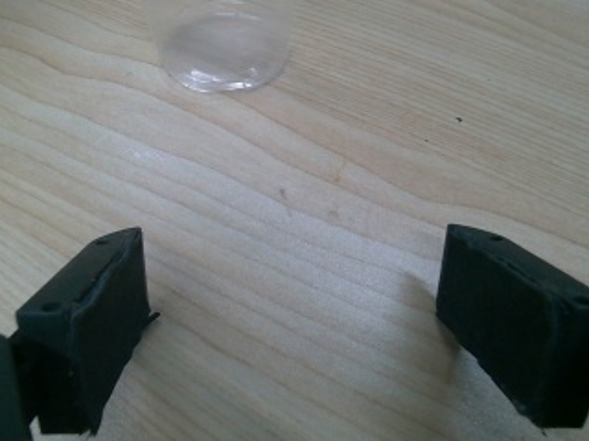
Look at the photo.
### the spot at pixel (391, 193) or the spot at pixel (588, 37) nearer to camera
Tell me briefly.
Going with the spot at pixel (391, 193).

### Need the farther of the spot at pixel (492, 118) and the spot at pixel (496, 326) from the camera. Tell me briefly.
The spot at pixel (492, 118), I'd say.

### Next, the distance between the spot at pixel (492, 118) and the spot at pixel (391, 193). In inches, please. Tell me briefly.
Around 2.0 inches, point to point.

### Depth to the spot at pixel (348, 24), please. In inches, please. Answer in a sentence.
The camera is 6.5 inches from the spot at pixel (348, 24).

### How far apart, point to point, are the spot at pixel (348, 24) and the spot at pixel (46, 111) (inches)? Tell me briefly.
Looks like 4.7 inches.

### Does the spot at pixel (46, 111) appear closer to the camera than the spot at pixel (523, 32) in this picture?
Yes

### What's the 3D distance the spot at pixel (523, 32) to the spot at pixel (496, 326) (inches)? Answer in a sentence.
My estimate is 5.7 inches.

